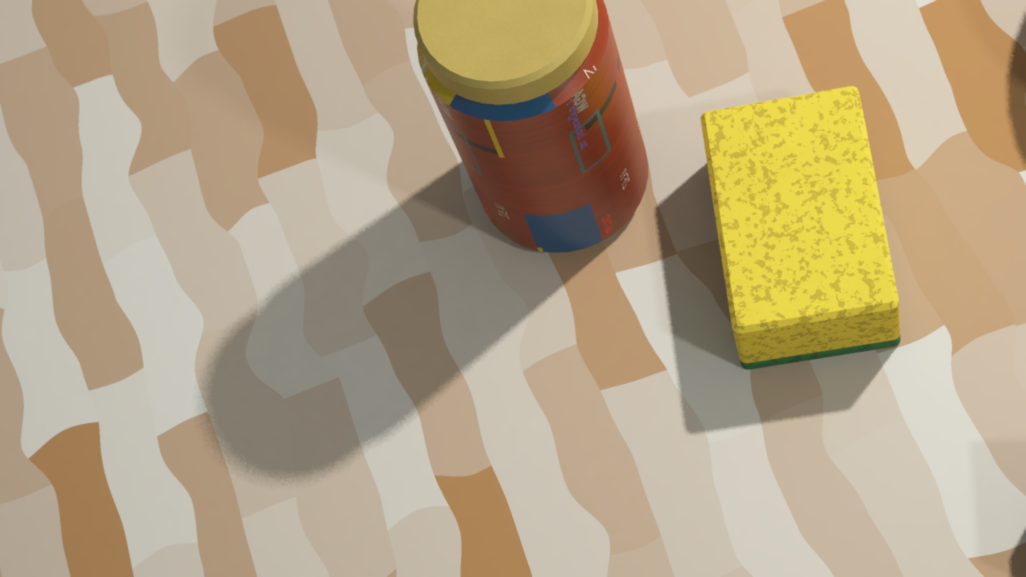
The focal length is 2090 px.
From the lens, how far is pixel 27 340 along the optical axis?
2.845 ft

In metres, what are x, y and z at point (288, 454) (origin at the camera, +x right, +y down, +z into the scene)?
(-0.089, 0.066, 0.824)

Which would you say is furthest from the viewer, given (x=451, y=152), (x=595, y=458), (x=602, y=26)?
(x=451, y=152)

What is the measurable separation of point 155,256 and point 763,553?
0.935 feet

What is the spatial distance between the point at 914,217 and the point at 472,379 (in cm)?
18.5

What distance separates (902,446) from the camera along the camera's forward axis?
77.9 centimetres

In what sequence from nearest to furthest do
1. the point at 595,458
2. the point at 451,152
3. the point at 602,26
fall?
the point at 602,26, the point at 595,458, the point at 451,152

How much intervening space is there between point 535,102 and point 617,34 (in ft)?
0.51

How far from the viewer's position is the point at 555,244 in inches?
32.46

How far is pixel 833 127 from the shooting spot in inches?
31.23

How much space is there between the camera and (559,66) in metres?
0.72

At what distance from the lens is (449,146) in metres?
0.87

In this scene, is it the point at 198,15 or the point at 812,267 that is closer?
the point at 812,267

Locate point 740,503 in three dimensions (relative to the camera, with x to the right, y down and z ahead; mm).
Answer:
(85, 81, 782)

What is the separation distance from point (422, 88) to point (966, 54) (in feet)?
0.74

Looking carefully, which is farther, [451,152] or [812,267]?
[451,152]

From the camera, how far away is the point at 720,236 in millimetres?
785

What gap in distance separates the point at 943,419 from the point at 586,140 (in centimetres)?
17.1

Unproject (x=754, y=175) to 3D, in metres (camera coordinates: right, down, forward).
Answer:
(0.092, -0.043, 0.791)

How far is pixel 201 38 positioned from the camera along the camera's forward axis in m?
0.91

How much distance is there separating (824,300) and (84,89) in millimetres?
348

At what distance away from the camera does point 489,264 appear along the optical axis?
2.762ft
